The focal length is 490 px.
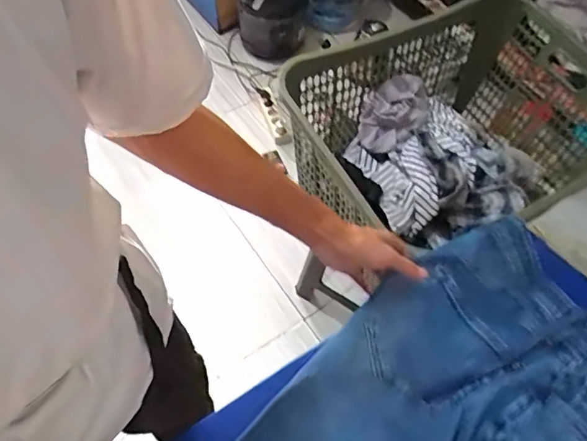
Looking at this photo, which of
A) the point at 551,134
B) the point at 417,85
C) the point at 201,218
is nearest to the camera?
the point at 417,85

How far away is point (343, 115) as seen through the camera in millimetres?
1016

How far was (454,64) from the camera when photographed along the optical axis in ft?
3.73

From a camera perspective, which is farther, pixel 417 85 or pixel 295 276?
pixel 295 276

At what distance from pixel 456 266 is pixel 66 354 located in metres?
0.44

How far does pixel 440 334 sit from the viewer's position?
0.56 metres

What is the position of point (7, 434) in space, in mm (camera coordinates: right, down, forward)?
(-207, 155, 353)

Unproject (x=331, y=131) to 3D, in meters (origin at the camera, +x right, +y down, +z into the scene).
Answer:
(0.079, -0.185, 1.013)

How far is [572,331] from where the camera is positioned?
0.55 metres

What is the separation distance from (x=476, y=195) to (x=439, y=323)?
526 mm

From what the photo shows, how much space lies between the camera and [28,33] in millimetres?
218

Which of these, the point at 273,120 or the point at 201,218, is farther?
the point at 273,120

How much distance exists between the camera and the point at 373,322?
0.55 metres

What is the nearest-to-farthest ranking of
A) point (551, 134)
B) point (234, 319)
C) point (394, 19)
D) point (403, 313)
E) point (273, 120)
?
point (403, 313) → point (551, 134) → point (234, 319) → point (273, 120) → point (394, 19)

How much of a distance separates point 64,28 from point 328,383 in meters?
0.43

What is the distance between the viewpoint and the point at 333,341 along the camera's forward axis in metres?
0.55

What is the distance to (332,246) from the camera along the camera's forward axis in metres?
0.54

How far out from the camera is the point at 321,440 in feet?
1.69

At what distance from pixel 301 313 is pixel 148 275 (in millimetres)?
953

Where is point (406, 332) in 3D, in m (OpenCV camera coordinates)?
(0.128, 0.127, 0.554)

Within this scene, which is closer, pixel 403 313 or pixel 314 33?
pixel 403 313

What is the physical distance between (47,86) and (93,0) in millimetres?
63

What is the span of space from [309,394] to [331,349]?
0.05 m
